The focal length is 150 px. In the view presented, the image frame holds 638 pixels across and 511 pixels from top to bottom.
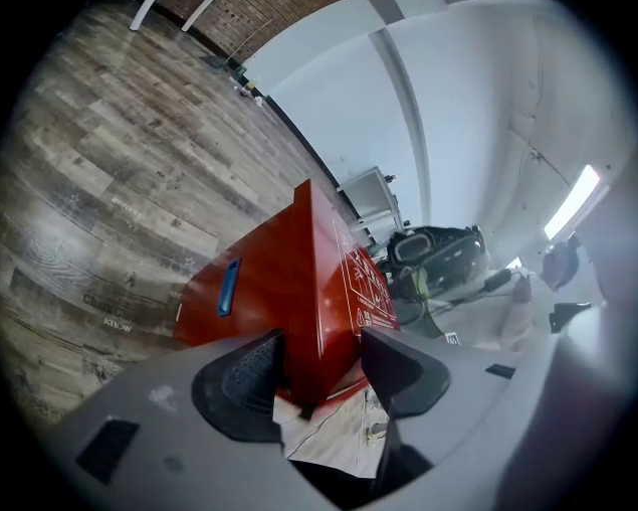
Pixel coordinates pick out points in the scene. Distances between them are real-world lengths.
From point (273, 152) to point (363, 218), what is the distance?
91.70 inches

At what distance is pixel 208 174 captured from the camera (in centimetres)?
58.1

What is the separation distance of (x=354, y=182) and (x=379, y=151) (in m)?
0.625

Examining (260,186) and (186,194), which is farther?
(260,186)

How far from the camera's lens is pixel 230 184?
684 millimetres

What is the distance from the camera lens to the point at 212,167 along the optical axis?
605 millimetres

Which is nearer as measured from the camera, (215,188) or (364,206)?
(215,188)

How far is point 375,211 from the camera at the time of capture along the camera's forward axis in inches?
112.71

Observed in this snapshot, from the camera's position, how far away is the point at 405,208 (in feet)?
9.040

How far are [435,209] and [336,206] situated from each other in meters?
2.206

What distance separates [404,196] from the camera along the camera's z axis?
2.486 metres

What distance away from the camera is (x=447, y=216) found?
2.712 m

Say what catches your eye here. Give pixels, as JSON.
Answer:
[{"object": "blue handle", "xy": [228, 289]}]

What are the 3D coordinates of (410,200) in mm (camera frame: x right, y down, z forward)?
(1748, -1056, 2553)

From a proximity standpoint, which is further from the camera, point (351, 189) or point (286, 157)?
point (351, 189)

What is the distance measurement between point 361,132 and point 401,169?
2.959 ft

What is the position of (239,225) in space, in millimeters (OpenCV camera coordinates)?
(-383, -143, 681)

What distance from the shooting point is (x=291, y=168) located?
1.300 meters
